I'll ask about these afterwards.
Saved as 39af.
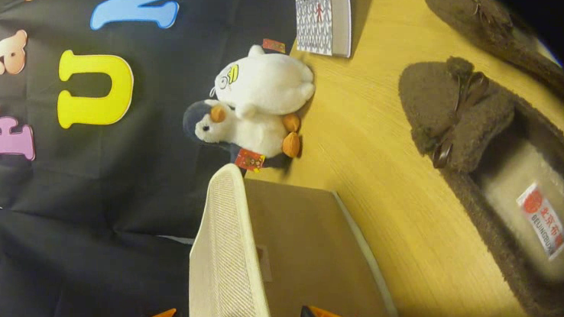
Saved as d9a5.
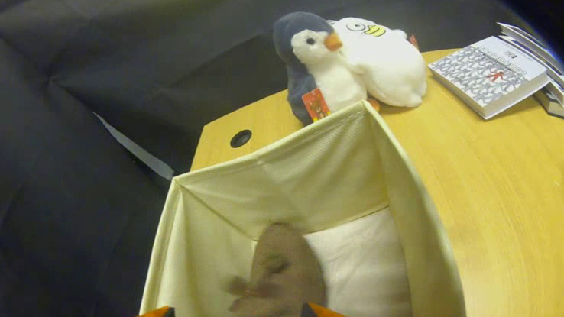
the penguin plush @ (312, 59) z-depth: 32.1 cm
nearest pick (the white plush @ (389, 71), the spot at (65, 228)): The white plush @ (389, 71)
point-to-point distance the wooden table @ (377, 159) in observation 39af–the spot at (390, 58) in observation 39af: 16.2 cm
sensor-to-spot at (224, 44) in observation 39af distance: 69.8 cm
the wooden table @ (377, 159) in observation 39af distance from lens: 30.4 cm
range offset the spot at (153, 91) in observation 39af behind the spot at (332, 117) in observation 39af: 31.1 cm
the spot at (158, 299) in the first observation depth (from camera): 67.6 cm
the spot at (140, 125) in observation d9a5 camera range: 76.0 cm
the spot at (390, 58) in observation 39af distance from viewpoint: 29.3 cm
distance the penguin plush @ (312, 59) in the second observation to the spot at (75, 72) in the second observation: 75.7 cm
